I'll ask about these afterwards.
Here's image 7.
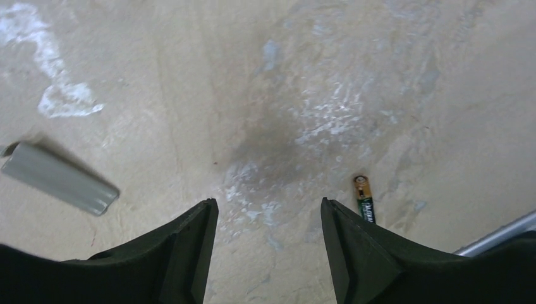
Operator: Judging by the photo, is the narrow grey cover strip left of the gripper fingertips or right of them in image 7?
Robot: left
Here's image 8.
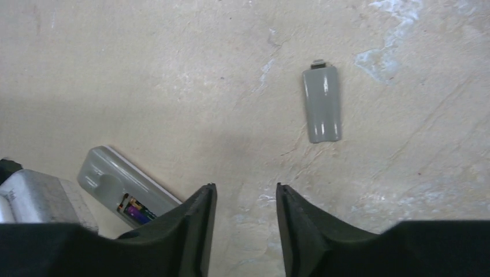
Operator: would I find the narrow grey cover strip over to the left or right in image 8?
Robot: right
